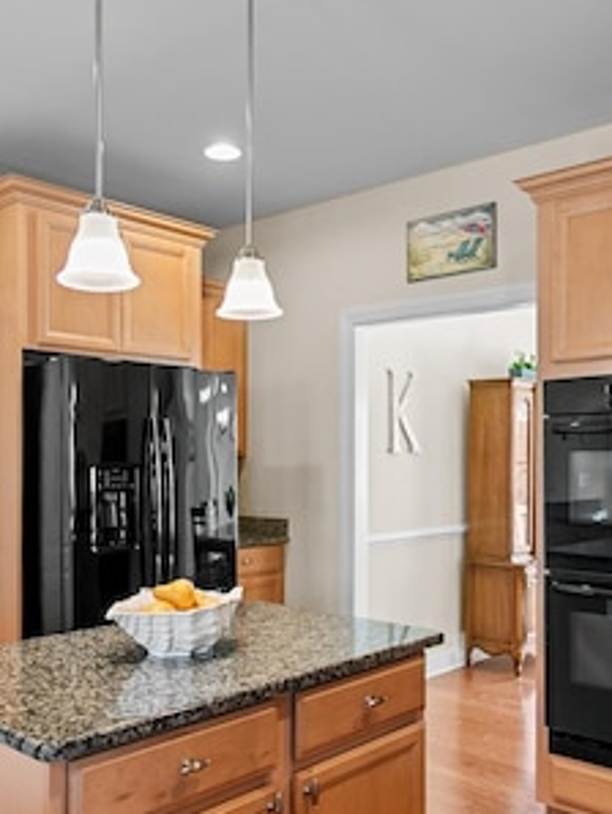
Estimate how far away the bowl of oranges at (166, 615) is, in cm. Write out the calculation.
Edges: (105, 615), (236, 615)
Actual size ≈ 27.7 cm
Size in the image = 236 - 105 = 131 px
Focal length ≈ 870 px
Distance from the camera = focal length × actual size / size in the image = 870 × 27.7 / 131 = 184.0 cm
